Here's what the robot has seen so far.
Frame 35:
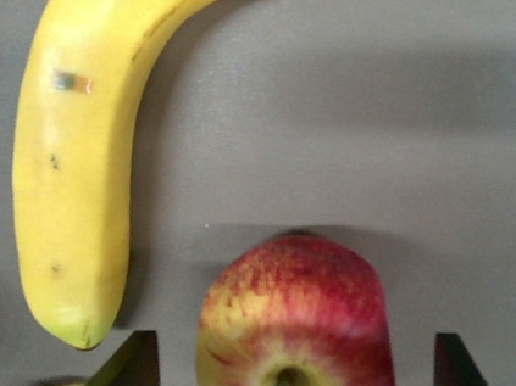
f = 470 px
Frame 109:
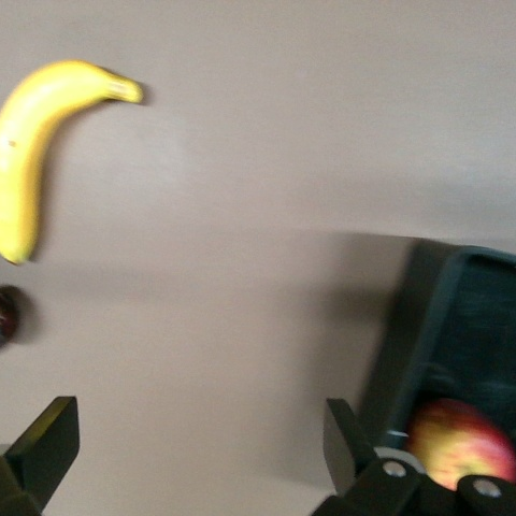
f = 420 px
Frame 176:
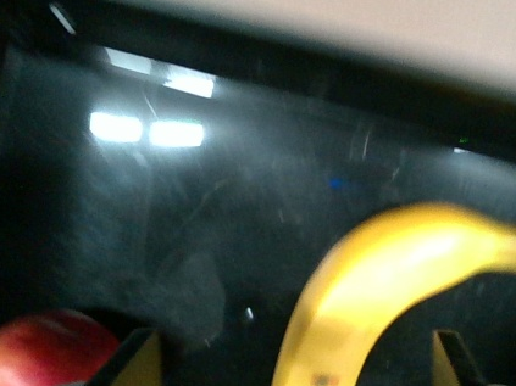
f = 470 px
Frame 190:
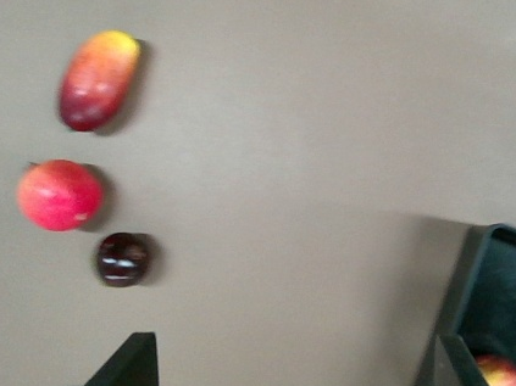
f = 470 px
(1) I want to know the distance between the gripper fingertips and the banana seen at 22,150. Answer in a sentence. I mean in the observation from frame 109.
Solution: Distance is 27.6cm.
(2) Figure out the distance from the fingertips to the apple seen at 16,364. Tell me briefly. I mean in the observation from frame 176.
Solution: Looks like 10.9cm.
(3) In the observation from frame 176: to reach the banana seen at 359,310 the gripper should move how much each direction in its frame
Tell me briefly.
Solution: Roughly 2.4cm right, 0.8cm up and 2.6cm forward.
